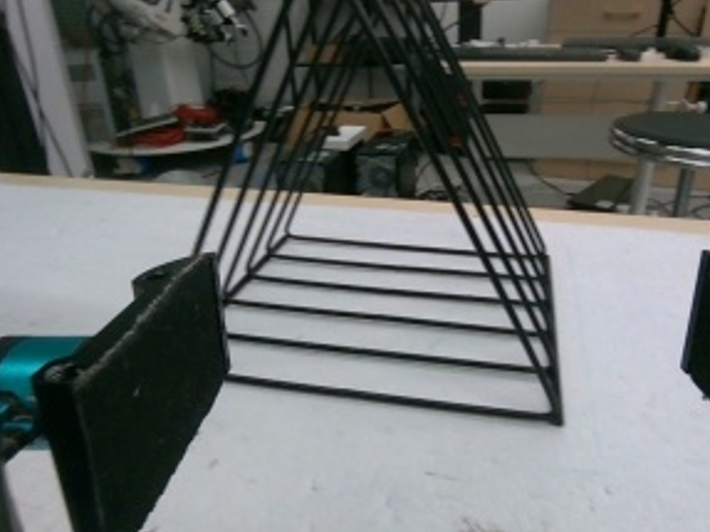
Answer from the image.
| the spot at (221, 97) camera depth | 317.8 cm |
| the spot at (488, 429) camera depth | 22.5 cm |
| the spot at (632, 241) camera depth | 38.1 cm |
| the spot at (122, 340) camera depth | 7.0 cm |
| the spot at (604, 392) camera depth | 23.9 cm |
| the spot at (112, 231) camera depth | 43.5 cm |
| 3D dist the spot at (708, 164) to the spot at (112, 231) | 92.3 cm |
